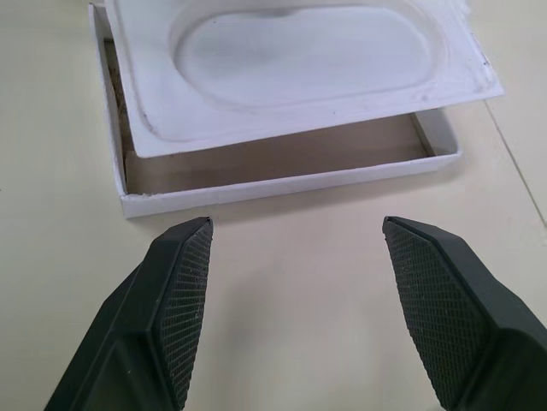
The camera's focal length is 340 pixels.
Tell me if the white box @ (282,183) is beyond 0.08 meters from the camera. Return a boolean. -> True
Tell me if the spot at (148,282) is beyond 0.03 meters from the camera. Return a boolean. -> True
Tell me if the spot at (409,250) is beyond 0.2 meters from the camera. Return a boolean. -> False
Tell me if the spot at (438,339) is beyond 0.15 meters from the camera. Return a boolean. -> False
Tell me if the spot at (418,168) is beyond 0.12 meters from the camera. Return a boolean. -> True
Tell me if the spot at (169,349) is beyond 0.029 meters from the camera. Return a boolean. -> True
